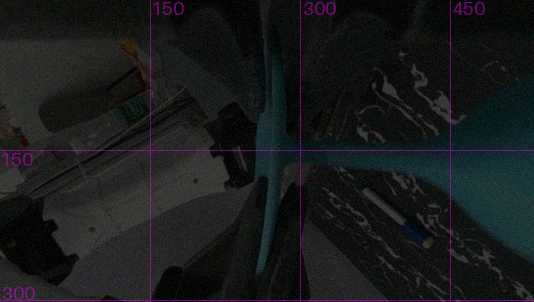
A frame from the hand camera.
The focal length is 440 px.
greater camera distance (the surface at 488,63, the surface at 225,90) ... the surface at 225,90
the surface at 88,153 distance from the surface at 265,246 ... 762 mm
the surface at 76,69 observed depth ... 2918 mm
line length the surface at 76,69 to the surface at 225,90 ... 2537 mm
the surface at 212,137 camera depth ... 493 mm
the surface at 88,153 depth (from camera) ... 803 mm
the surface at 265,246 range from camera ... 114 mm
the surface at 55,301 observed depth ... 336 mm
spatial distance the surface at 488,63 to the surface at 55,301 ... 393 mm
